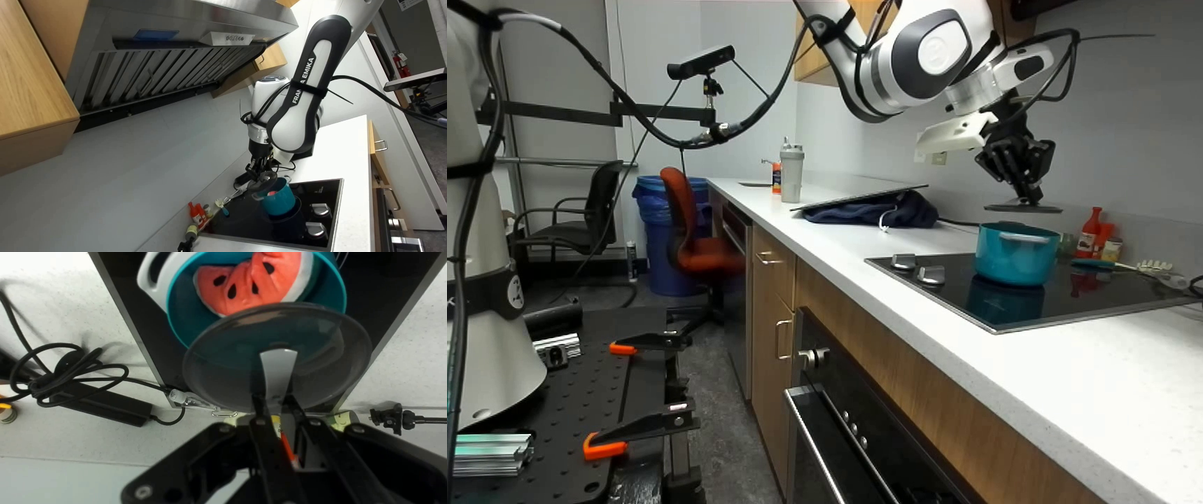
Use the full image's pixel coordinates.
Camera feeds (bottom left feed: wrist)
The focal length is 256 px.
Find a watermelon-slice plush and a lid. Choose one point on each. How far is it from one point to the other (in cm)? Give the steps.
Watermelon-slice plush: at (244, 286), depth ~ 19.4 cm
Lid: at (223, 360), depth ~ 15.4 cm
Offset in the image plane ~ 6.0 cm
Depth offset = 19.4 - 15.4 = 4.0 cm
Straight-line distance = sqrt(offset in the image plane**2 + depth offset**2) = sqrt(6.0**2 + 4.0**2) = 7.2 cm
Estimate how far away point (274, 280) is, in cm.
18.1
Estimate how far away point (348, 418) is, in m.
0.45
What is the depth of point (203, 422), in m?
0.53
